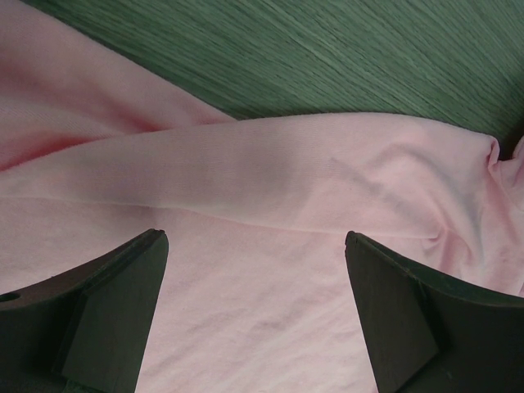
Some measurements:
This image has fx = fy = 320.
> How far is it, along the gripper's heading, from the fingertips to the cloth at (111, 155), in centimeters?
1.9 cm
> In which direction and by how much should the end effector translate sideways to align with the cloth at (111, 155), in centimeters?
left 6.0 cm
